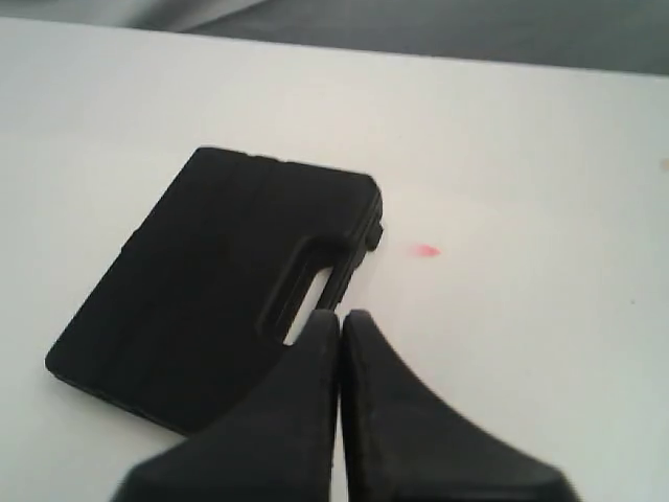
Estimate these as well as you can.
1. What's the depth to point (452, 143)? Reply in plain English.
The camera is 57.1 cm from point (452, 143).
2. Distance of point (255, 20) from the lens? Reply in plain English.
The depth is 105.9 cm.
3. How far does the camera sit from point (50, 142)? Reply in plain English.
70.7 cm from the camera.
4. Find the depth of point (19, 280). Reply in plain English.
It's 57.3 cm away.
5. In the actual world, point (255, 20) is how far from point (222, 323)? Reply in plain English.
Best guess: 81.1 cm.
